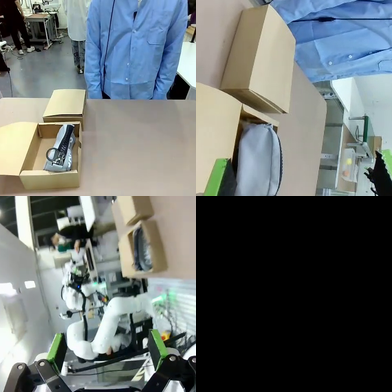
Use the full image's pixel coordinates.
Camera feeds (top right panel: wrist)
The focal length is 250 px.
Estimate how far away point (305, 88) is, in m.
1.078
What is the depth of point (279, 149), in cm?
60.9
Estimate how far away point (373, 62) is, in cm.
96.0
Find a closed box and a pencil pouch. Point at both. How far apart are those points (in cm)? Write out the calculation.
Closed box: at (261, 60), depth ≈ 58.6 cm
Pencil pouch: at (258, 166), depth ≈ 58.0 cm
Difference across the image ≈ 25.3 cm
Depth difference = 58.6 - 58.0 = 0.6 cm
Distance = √(difference across the image² + depth difference²) = √(25.3² + 0.6²) = 25.3 cm
